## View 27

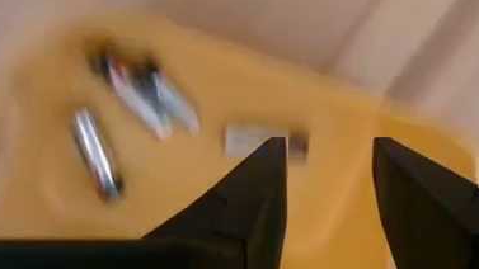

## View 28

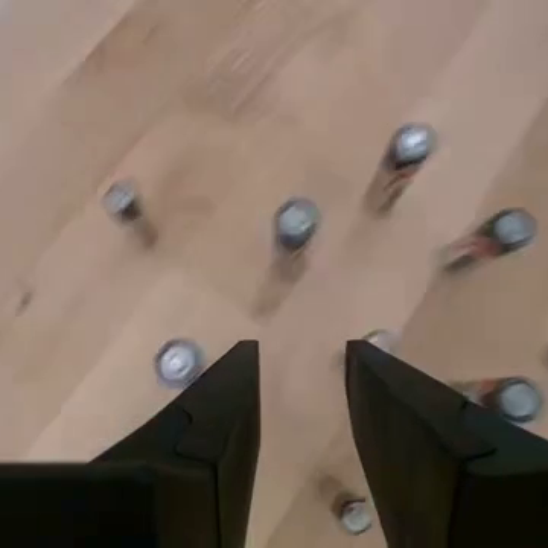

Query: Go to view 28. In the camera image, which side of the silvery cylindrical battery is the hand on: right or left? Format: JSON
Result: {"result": "left"}
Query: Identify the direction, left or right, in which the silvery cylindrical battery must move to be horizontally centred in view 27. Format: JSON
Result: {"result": "right"}
